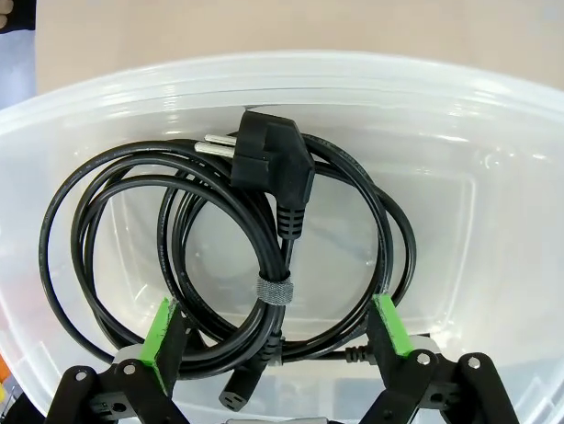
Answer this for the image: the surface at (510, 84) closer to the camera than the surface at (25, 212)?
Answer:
Yes.
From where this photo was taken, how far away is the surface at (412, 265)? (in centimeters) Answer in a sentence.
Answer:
Its depth is about 18.5 cm.
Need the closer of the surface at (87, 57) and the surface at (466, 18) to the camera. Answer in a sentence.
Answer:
The surface at (466, 18) is closer to the camera.
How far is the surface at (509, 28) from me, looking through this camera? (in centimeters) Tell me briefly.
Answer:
Close to 15.3 cm.
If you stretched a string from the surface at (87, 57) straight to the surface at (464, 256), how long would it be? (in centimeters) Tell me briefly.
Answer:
~29.3 cm
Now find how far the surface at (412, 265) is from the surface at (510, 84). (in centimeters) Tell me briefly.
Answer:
roughly 13.2 cm
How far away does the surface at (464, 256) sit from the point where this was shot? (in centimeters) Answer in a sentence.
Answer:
I'd say 19.8 cm.
